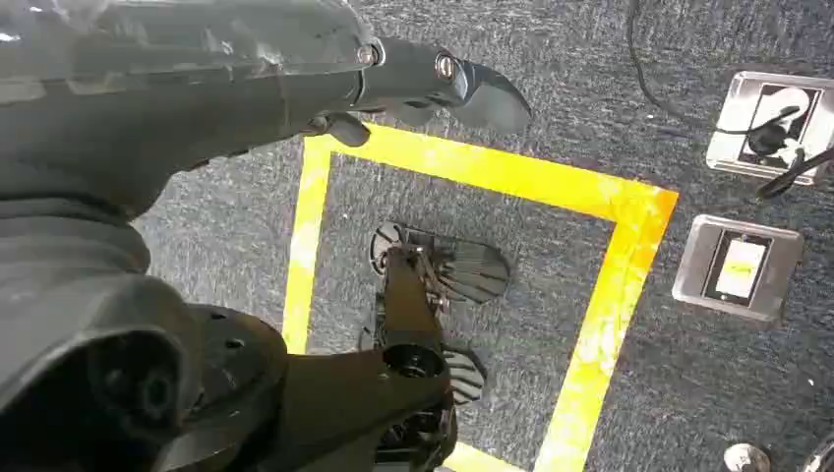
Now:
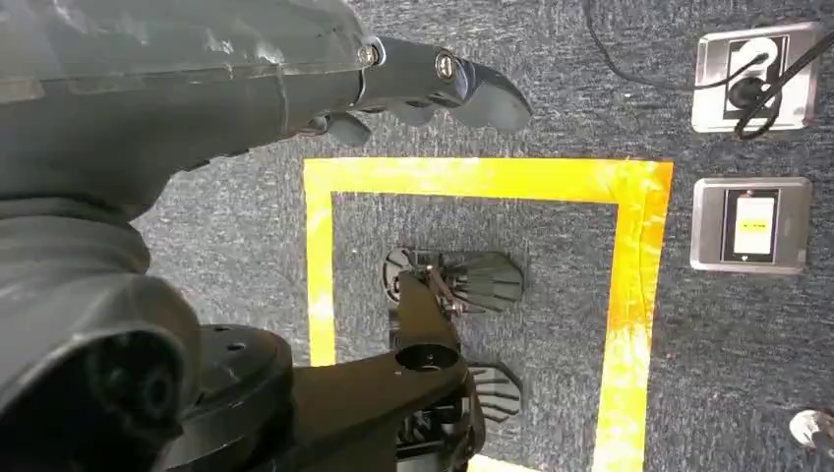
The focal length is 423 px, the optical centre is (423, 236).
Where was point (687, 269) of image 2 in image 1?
[668, 298]
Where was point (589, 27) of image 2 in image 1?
[628, 37]
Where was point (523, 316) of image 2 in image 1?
[501, 310]
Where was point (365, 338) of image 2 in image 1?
[342, 303]
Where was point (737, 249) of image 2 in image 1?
[719, 287]
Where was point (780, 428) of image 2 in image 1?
[715, 454]
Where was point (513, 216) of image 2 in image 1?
[511, 214]
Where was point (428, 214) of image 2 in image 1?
[426, 195]
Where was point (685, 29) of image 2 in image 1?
[724, 62]
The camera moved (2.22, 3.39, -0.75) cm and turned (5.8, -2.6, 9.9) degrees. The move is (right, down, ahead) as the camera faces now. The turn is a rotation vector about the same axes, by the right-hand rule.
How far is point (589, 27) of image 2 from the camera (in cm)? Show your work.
Same point in image 1: (628, 37)
Lens distortion: small
Corrected for the turn = (628, 37) rotated by (-5.8, 2.6, -9.9) degrees = (609, 51)
Disparity in y = 51 - 27 = 24 px
Pixels from centre = 51 - 236 = -185 px
Depth = (focal length * move down - pixels from centre * move ahead) / disparity = (423 * 3.39 - (-185) * (-0.75)) / 24 = (1433.97 - 138.75) / 24 = 1295.22 / 24 = 54.0 cm
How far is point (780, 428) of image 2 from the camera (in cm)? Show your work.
Same point in image 1: (715, 454)
Lens distortion: small
Corrected for the turn = (715, 454) rotated by (-5.8, 2.6, -9.9) degrees = (802, 459)
Disparity in y = 459 - 428 = 31 px
Pixels from centre = 459 - 236 = 223 px
Depth = (focal length * move down - pixels from centre * move ahead) / disparity = (423 * 3.39 - 223 * (-0.75)) / 31 = (1433.97 - (-167.25)) / 31 = 1601.22 / 31 = 51.7 cm
